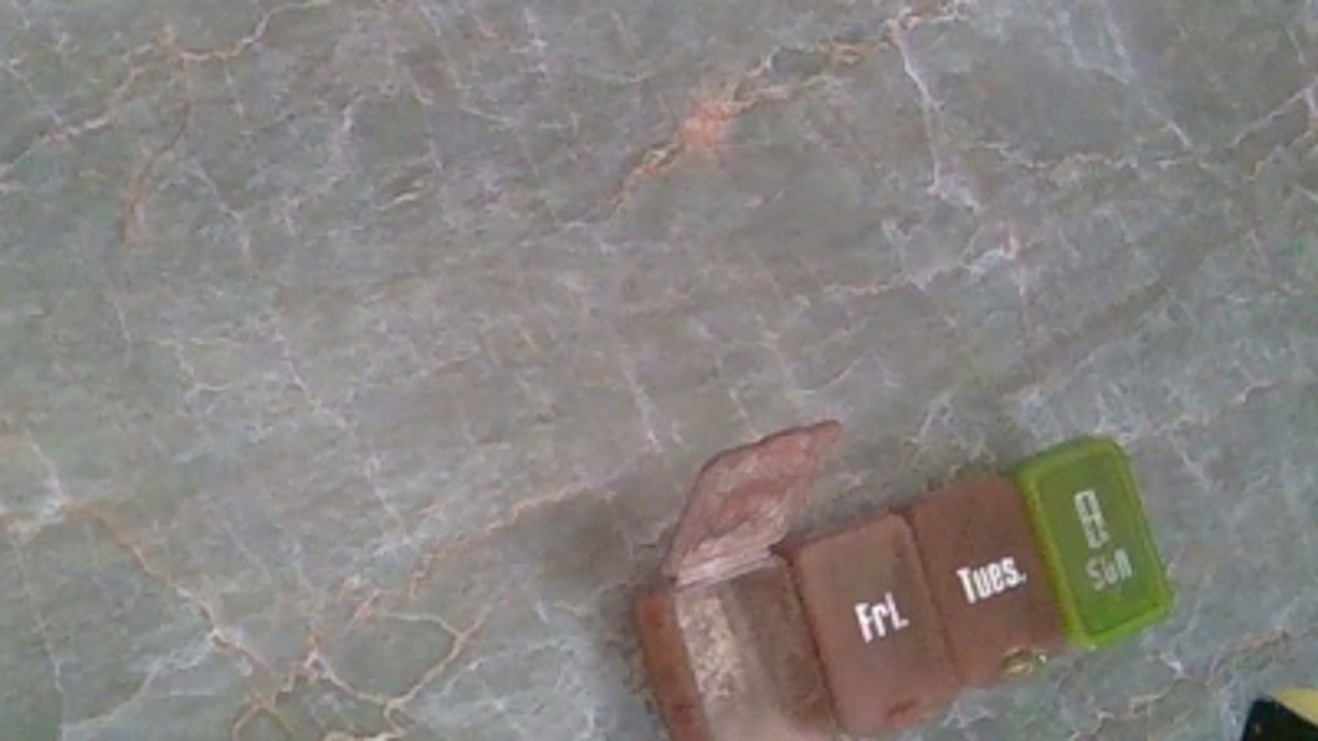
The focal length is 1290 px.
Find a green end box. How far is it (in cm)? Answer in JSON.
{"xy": [1083, 486], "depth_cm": 27.4}
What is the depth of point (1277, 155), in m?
0.356
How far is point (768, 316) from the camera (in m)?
0.286
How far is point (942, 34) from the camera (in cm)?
32.4
